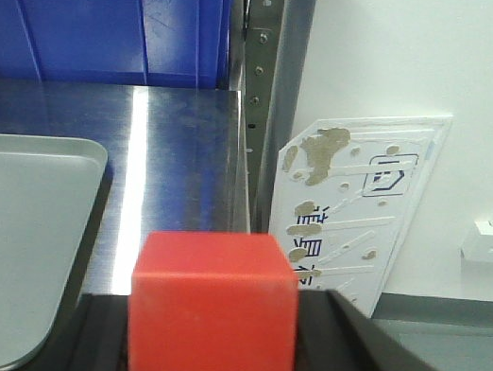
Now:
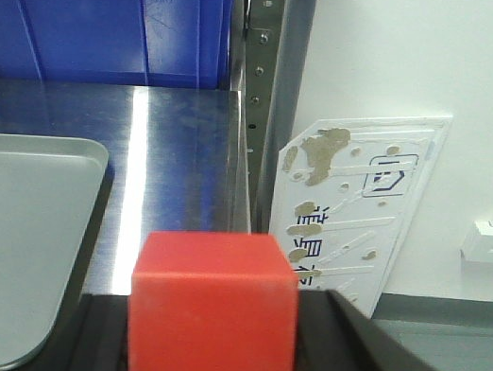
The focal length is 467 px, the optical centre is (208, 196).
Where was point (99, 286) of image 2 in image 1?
[98, 286]
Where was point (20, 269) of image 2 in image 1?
[19, 269]
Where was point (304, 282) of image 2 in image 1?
[304, 282]
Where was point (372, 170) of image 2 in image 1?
[372, 170]
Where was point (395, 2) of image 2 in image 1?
[394, 1]
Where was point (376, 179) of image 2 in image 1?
[376, 179]
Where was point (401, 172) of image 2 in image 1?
[401, 172]
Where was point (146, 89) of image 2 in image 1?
[146, 89]
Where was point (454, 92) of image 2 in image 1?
[454, 91]
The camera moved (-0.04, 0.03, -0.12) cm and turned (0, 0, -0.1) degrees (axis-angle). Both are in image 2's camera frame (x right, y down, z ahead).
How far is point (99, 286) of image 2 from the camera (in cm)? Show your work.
Same point in image 1: (98, 286)
Lens distortion: small
Without the rotation = (98, 286) rotated by (0, 0, 0.1) degrees = (98, 286)
Parallax in x = 98 - 99 = -1 px, too small to triangulate
Depth by eye: about 34.2 cm
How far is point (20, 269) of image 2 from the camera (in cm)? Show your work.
Same point in image 1: (19, 269)
Lens distortion: small
Without the rotation = (19, 269) rotated by (0, 0, 0.1) degrees = (19, 269)
Parallax in x = 19 - 20 = -1 px, too small to triangulate
Depth by eye: about 34.5 cm
